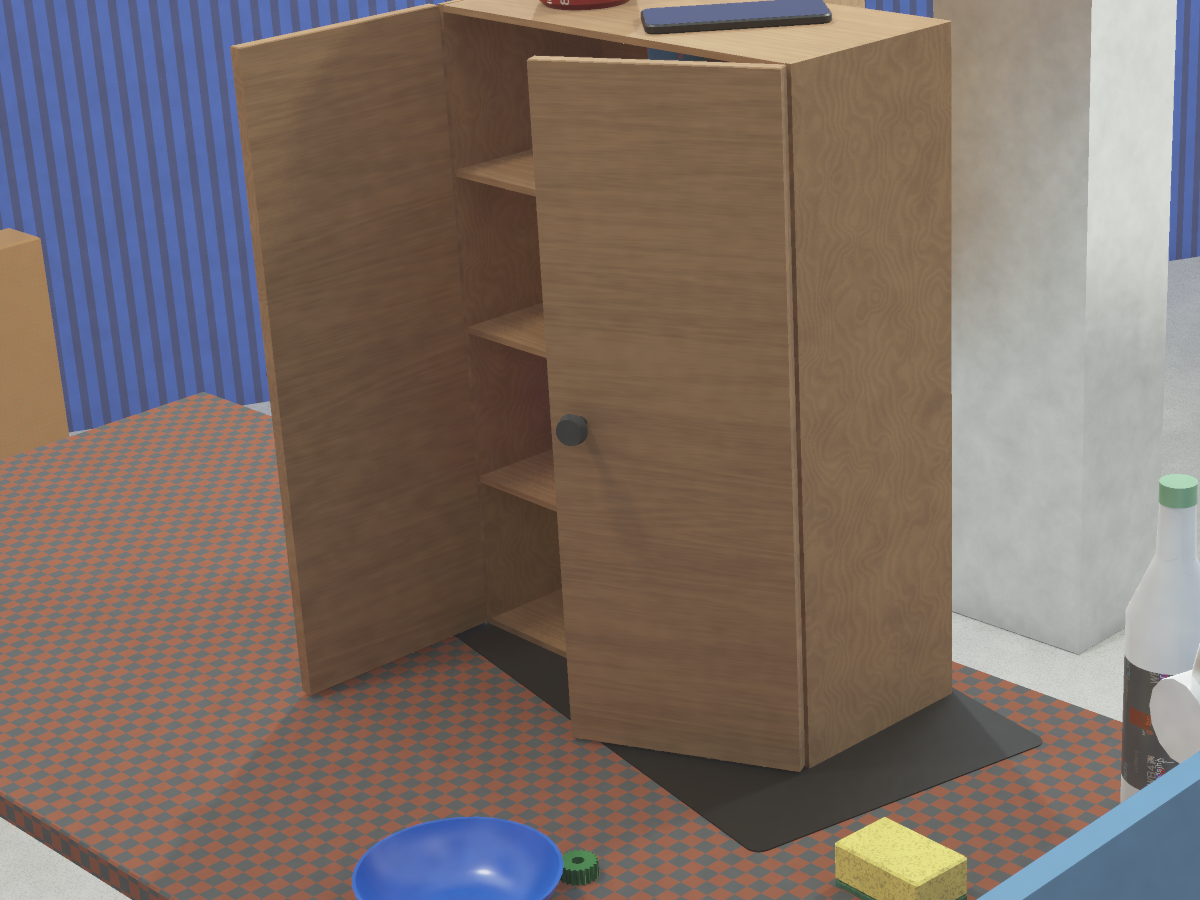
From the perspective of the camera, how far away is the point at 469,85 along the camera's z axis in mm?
2220

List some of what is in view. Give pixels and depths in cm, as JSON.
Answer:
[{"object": "phone", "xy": [734, 16], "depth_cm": 201.3}, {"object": "gear", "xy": [579, 868], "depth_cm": 193.8}]

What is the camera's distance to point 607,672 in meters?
2.126

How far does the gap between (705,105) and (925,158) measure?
221 millimetres

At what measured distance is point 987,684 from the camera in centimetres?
222.7

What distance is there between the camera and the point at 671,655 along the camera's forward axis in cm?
209.3

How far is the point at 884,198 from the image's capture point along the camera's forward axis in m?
1.980

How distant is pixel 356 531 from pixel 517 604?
231 mm

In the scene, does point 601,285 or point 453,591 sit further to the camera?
point 453,591

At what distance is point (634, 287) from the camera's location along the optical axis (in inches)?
77.81

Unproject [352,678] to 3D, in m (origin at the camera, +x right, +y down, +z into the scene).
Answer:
(-0.239, 0.221, 2.311)

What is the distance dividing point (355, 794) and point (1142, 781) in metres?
0.674

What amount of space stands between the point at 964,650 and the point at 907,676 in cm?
204.7

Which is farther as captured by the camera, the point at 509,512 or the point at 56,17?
the point at 56,17

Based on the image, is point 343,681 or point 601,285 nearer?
point 601,285

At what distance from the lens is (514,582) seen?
2.411 metres

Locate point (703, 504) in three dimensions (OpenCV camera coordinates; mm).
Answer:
(88, 46, 2025)

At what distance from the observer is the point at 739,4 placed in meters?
2.060
